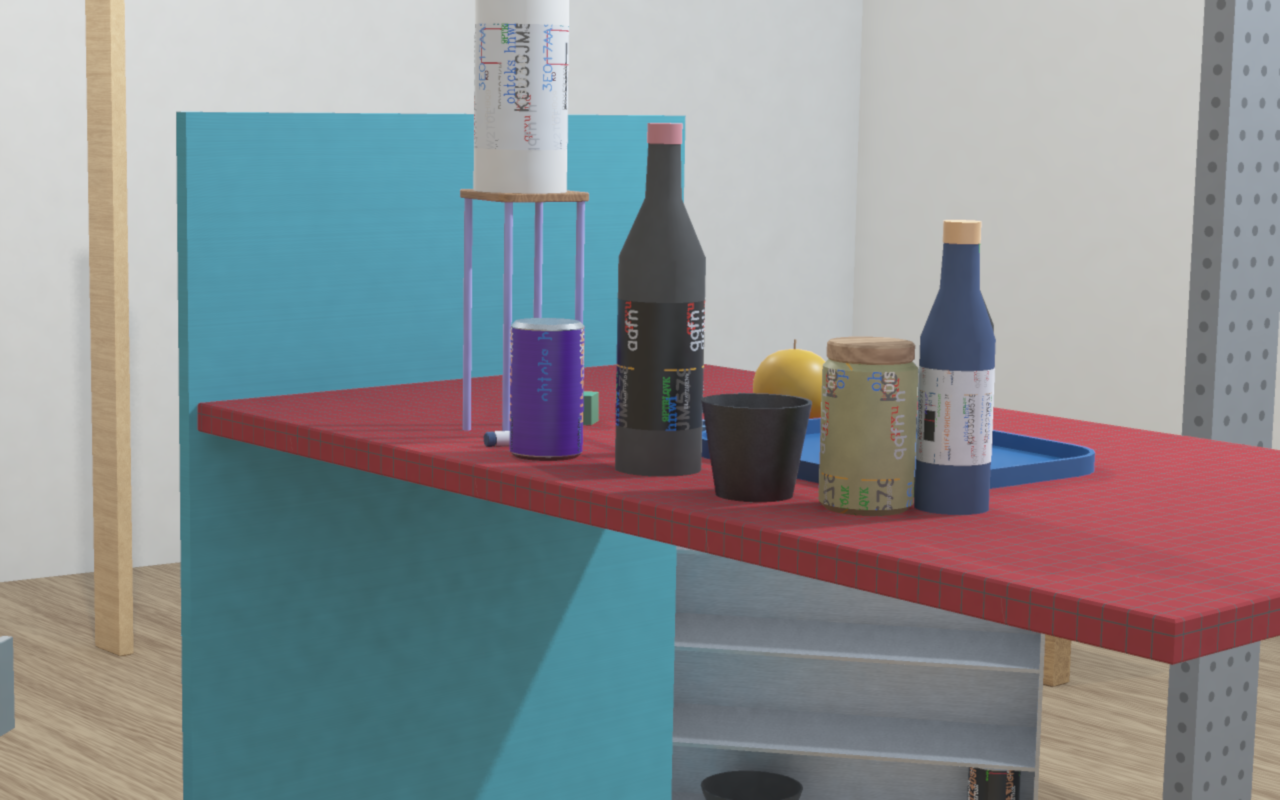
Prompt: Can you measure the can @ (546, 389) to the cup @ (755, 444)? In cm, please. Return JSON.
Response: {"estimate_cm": 26}

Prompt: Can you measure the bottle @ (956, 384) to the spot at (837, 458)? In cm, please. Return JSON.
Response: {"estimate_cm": 11}

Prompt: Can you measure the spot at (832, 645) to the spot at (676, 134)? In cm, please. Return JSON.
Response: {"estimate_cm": 139}

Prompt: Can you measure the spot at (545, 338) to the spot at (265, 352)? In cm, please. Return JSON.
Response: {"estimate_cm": 49}

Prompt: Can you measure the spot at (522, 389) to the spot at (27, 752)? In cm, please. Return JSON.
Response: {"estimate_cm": 232}

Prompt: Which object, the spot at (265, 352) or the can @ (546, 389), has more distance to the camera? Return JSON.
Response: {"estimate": "spot at (265, 352)"}

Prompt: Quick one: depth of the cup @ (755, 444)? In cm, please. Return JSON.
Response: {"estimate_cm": 179}

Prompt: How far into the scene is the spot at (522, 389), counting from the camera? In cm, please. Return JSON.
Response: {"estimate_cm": 198}

